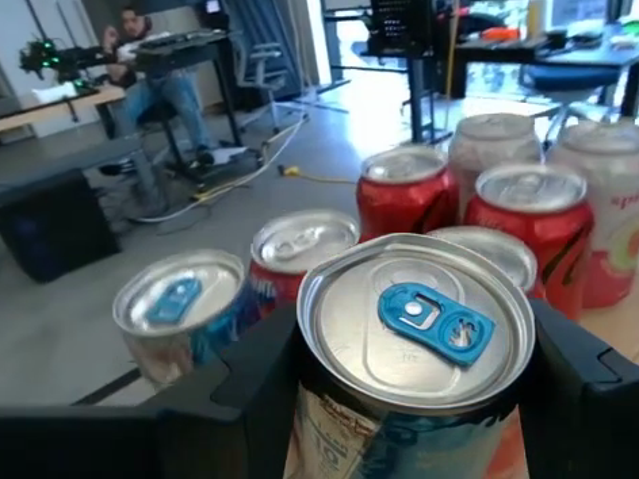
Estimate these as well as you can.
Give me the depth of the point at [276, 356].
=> ~7 cm
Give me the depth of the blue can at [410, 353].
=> ~9 cm
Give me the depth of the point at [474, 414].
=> ~8 cm
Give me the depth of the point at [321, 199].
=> ~282 cm
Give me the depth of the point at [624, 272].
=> ~29 cm
